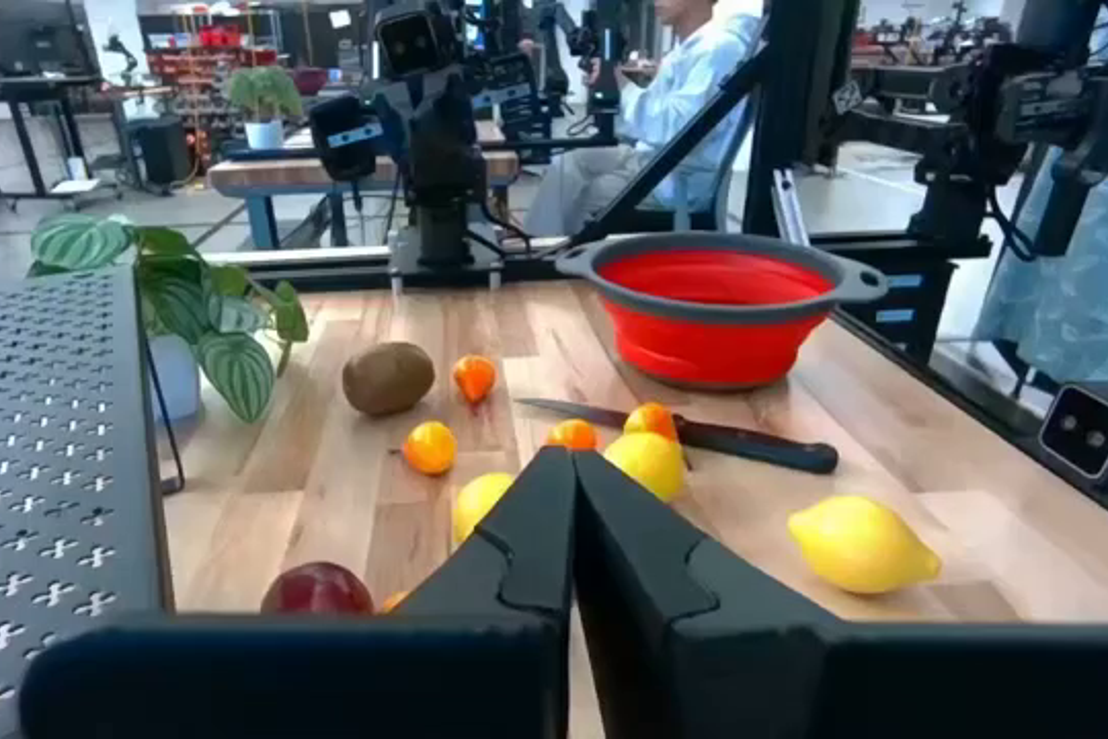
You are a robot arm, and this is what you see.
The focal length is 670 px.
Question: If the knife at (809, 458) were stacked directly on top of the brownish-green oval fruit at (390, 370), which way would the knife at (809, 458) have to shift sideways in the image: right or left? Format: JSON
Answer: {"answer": "left"}

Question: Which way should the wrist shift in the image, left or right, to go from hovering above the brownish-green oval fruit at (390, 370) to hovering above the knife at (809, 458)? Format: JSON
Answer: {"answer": "right"}

